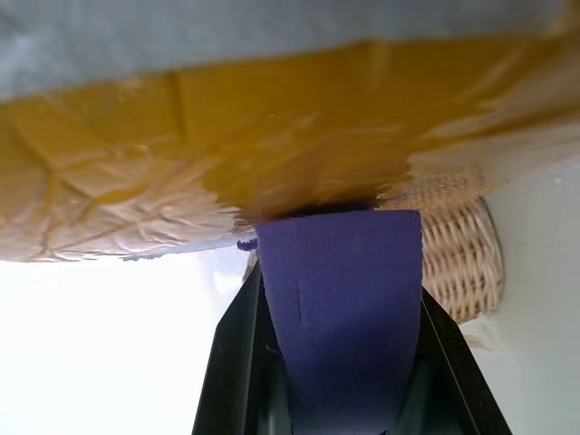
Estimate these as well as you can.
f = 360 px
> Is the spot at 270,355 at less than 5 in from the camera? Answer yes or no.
yes
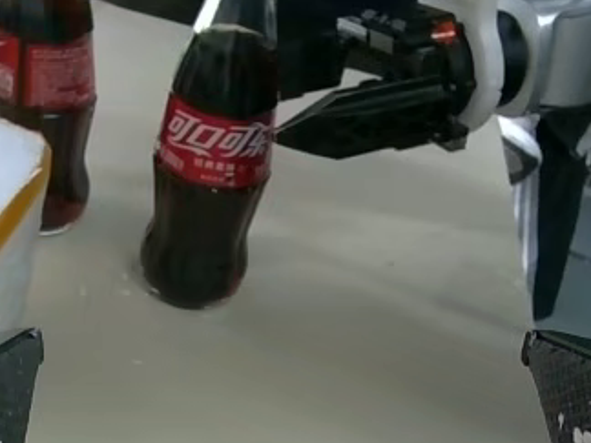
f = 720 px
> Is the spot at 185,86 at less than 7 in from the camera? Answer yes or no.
no
